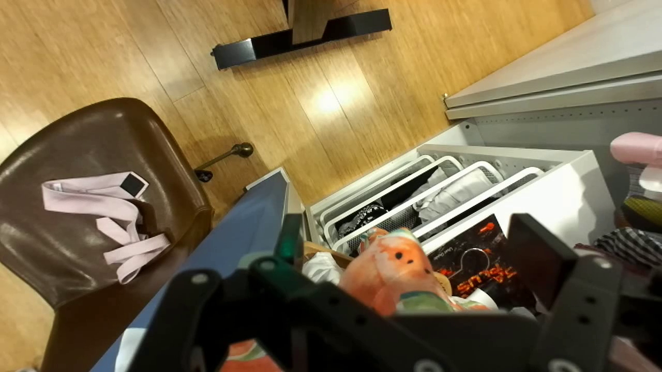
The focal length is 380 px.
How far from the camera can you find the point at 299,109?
4.936 ft

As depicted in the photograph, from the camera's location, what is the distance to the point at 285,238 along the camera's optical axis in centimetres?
13.7

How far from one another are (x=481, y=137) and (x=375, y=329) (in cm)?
154.4

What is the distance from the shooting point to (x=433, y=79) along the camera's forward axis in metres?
1.54

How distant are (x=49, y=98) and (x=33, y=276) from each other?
71.2 centimetres

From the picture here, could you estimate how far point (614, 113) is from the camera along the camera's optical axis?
83.8 centimetres

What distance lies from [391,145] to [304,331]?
1.51 m

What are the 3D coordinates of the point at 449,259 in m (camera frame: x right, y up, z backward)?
(0.193, -0.120, -0.633)

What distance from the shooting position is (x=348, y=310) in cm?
9.0

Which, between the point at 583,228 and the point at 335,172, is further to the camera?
the point at 335,172

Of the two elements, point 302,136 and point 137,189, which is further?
point 302,136

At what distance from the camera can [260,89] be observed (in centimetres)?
147.5

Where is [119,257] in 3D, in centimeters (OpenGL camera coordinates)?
(-58.0, -18.8, -103.0)

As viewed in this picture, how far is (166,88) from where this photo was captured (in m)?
1.43

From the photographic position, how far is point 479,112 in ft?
4.32

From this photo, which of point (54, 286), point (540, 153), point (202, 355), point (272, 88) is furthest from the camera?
point (272, 88)

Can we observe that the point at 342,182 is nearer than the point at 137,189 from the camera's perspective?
No

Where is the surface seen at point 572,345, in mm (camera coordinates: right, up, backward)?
(48, -31, -76)

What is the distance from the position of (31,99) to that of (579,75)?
1716 mm

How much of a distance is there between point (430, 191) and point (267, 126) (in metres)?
0.81

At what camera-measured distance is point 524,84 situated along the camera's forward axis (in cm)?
101.9

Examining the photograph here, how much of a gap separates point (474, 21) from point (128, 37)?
1.32m

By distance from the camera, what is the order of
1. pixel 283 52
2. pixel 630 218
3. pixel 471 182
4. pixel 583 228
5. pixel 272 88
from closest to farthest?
pixel 630 218, pixel 583 228, pixel 471 182, pixel 283 52, pixel 272 88
